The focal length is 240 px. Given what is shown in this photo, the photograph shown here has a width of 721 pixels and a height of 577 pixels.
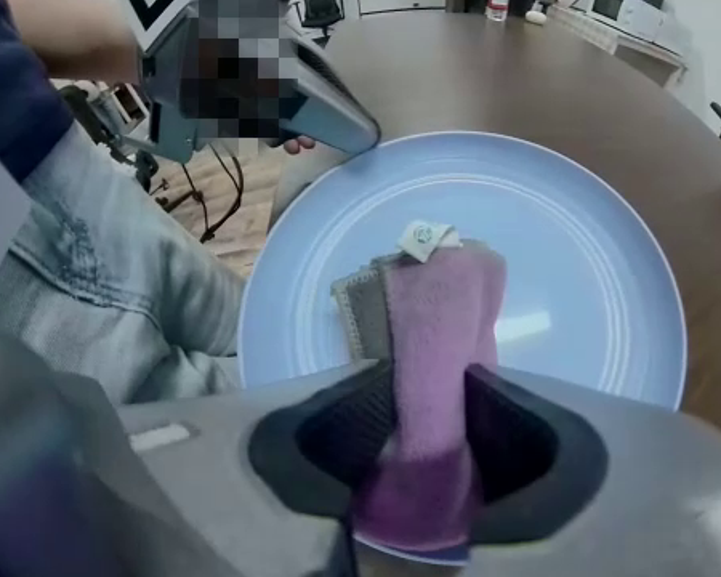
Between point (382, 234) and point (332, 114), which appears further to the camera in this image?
point (382, 234)

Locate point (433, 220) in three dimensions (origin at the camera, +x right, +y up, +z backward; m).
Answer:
(0.051, 0.048, -0.162)

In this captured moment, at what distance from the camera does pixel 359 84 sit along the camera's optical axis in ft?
0.94

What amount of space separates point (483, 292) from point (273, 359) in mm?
127

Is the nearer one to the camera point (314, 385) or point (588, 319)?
point (314, 385)

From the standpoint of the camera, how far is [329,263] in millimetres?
169

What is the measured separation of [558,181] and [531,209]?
0.04 meters

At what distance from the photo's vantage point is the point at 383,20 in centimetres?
49.0

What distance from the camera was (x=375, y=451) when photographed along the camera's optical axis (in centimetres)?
9.7

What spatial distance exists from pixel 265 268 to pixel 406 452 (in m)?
0.13

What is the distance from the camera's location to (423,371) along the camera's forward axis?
10.0 cm

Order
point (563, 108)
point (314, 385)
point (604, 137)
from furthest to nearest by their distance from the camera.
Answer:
point (563, 108) → point (604, 137) → point (314, 385)

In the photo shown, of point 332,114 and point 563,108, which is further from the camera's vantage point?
point 563,108

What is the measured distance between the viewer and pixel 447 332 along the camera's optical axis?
0.327 feet

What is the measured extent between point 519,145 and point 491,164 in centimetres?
2.9

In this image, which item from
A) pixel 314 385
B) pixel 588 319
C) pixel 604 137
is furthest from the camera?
pixel 604 137

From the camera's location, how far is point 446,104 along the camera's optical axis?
0.738ft

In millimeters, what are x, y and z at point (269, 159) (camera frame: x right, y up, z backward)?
(-635, 820, -1479)

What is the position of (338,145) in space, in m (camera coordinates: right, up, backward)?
(-0.018, 0.095, -0.149)

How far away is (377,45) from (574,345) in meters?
0.61

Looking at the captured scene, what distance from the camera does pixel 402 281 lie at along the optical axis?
11.4 centimetres

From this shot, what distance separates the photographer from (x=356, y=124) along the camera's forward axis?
136mm

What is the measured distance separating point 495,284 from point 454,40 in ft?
1.91
